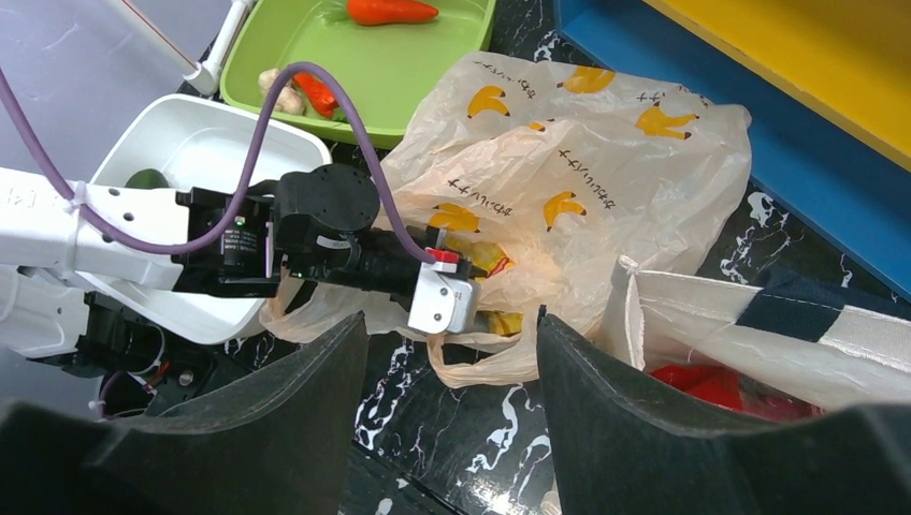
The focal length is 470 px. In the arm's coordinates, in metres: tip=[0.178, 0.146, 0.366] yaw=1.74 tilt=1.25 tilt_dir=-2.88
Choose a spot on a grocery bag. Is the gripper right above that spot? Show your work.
Grocery bag: pixel (574, 165)
Spot straight below the gripper: (539, 398)
Gap right in the picture: about 0.057 m
Gap up in the picture: about 0.195 m
Picture right, in the arm's axes = (cos(yaw), sin(yaw)) = (cos(1.74), sin(1.74)) = (-0.168, 0.986)
Picture up, in the arm's axes = (-sin(yaw), cos(yaw)) = (-0.986, -0.168)
Move = gap right * picture right + gap up * picture up = 0.057 * (-0.168, 0.986) + 0.195 * (-0.986, -0.168) = (-0.202, 0.023) m
Target = tip + move = (0.178, 0.146) + (-0.202, 0.023) = (-0.024, 0.169) m
Distance to move = sqrt((-0.202)^2 + 0.023^2) = 0.203 m
Lined up (within 0.02 m)? 0.203 >= 0.02, so no
